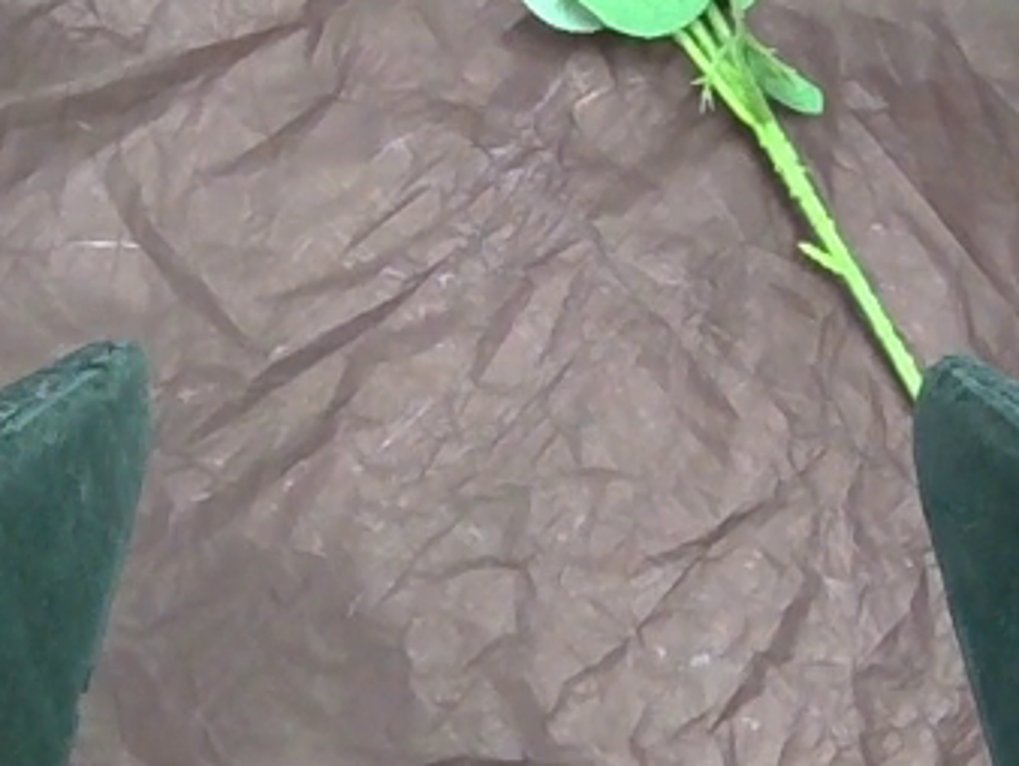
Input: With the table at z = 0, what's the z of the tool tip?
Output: The tips are 9.1 inches up.
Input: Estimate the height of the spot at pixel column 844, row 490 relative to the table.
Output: Its height is 0.0 inches.
